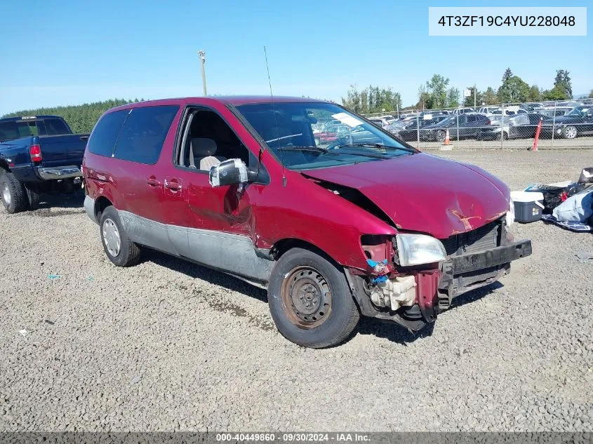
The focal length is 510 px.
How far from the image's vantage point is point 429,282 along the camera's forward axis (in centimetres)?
335

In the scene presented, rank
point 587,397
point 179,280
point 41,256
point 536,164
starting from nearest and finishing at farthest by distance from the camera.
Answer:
point 587,397
point 179,280
point 41,256
point 536,164

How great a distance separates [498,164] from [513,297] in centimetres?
1072

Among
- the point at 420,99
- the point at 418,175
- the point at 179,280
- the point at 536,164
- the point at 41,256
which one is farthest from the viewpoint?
the point at 420,99

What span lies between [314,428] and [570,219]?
544cm

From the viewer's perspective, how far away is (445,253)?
3.36m

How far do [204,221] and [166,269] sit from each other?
1766 mm

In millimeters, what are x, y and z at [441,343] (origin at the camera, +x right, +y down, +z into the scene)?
(1095, 915, 3818)

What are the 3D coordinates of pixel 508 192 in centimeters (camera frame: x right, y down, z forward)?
(176, -24, 420)

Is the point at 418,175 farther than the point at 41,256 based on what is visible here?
No

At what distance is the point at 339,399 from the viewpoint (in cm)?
319

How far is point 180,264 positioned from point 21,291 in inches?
68.6

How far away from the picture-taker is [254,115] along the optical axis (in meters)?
4.43

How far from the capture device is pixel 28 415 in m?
3.19

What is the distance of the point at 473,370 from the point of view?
11.2 feet

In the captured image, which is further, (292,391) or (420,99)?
(420,99)

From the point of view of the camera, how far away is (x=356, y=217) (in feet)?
11.0

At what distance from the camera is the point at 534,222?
7.25 m

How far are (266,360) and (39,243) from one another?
553cm

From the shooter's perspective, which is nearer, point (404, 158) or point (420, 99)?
point (404, 158)

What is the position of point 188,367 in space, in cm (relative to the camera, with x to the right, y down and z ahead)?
(-79, 106, 369)

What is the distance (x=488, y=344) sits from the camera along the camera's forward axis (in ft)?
12.3

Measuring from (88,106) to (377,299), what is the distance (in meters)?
71.6
